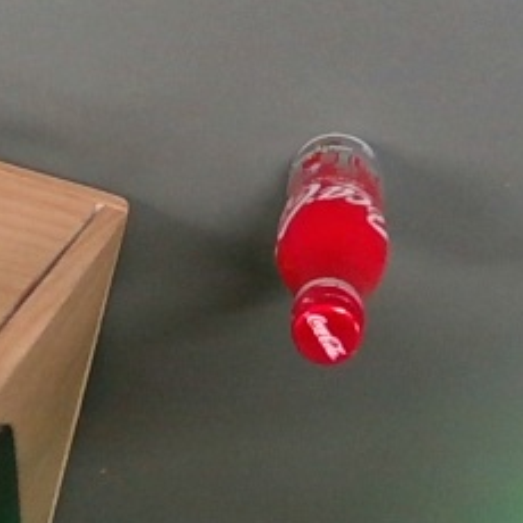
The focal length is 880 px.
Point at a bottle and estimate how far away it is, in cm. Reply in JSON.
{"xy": [333, 248], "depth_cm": 37.8}
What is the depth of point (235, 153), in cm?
50.3
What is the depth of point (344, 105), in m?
0.494
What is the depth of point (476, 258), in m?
0.521
